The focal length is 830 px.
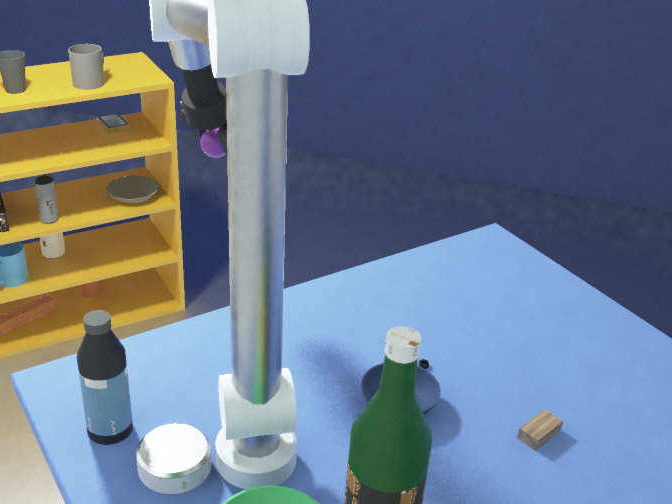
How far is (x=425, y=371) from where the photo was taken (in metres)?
1.10

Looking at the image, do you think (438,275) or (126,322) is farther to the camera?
(126,322)

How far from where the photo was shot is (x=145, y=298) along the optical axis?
9.061 feet

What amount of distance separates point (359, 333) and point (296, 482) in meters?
0.30

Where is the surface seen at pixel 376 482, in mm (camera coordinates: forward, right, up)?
(760, 37, -211)

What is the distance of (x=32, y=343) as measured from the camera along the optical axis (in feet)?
8.30

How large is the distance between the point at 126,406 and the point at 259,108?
1.448 ft

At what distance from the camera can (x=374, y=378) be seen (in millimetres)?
1100

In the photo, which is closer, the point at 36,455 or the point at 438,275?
the point at 438,275

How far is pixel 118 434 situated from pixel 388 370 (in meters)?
0.42

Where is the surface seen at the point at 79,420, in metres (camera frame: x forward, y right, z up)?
(1.024, -0.320, -0.210)

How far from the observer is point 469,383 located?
1129mm

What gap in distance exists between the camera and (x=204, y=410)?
105.3cm

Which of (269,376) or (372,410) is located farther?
(269,376)

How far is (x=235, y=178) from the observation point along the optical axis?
771mm

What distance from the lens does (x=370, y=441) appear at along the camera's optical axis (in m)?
0.75

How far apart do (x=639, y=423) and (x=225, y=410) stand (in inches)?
21.48

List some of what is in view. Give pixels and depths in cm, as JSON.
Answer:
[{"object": "block", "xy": [539, 429], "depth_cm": 103.6}, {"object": "bottle", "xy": [391, 432], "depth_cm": 74.0}, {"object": "can", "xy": [173, 459], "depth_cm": 93.3}, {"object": "ball", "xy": [211, 144], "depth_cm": 115.3}]
